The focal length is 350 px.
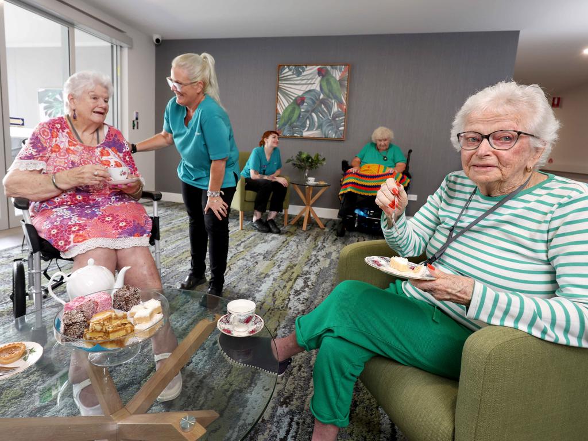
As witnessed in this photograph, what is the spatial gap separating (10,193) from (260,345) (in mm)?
1266

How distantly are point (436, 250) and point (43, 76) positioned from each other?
4587 mm

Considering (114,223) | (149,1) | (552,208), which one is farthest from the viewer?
(149,1)

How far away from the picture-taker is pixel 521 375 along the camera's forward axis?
0.71m

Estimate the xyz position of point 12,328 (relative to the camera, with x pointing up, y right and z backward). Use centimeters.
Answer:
(-30, -78, -98)

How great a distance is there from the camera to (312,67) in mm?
4805

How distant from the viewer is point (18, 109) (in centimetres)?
364

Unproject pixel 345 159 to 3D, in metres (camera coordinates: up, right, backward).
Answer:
(0.84, 0.72, -4.86)

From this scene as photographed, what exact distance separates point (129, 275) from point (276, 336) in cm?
77

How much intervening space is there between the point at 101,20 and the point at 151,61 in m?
1.11

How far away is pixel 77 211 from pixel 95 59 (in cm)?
402

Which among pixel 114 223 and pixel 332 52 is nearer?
pixel 114 223

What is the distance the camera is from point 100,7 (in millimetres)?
4090

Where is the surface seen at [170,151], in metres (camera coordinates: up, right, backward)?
(1.08, -1.94, -5.51)

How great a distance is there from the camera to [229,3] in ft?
12.2

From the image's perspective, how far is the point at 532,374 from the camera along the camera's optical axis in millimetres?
721

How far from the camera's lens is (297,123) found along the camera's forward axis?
4.97 meters

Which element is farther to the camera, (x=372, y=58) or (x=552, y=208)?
(x=372, y=58)

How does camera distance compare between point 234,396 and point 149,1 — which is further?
point 149,1

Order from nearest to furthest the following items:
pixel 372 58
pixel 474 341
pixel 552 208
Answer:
1. pixel 474 341
2. pixel 552 208
3. pixel 372 58

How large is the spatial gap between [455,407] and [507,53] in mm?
4776

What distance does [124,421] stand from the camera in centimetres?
77

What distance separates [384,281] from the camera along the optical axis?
1340mm
